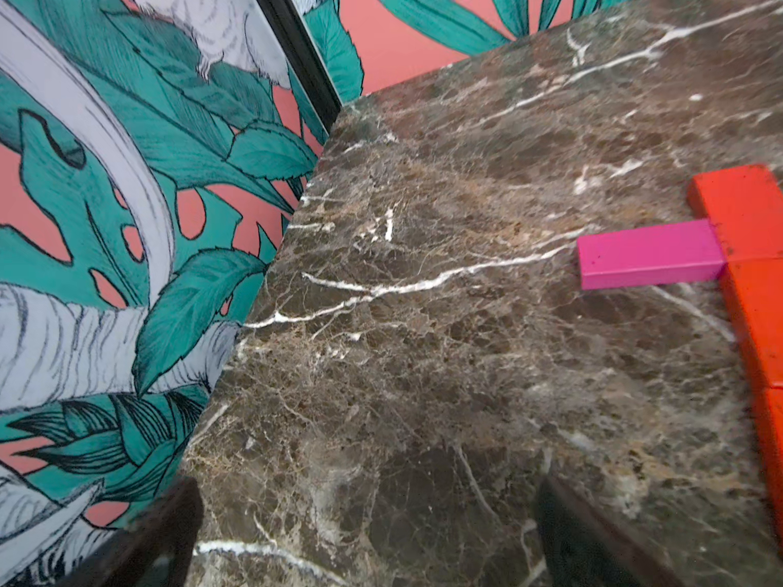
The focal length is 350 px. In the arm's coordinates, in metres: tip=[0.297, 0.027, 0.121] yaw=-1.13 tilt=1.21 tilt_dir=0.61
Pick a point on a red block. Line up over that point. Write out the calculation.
Red block: at (738, 197)
Going straight down, the gripper lands at: (451, 543)
Offset right in the image: about 0.183 m
Offset up in the image: about 0.136 m
Image right, in the arm's axes = (cos(yaw), sin(yaw)) = (cos(-1.13), sin(-1.13)) = (0.427, -0.904)
Image up, in the arm's axes = (-sin(yaw), cos(yaw)) = (0.904, 0.427)
Move = offset right * image right + offset up * image up = 0.183 * (0.427, -0.904) + 0.136 * (0.904, 0.427) = (0.201, -0.107) m
Goal = tip + move = (0.297, 0.027) + (0.201, -0.107) = (0.498, -0.080) m
Distance to move = sqrt(0.201^2 + (-0.107)^2) = 0.228 m
Lined up to begin with (within 0.02 m)? 0.228 >= 0.02, so no
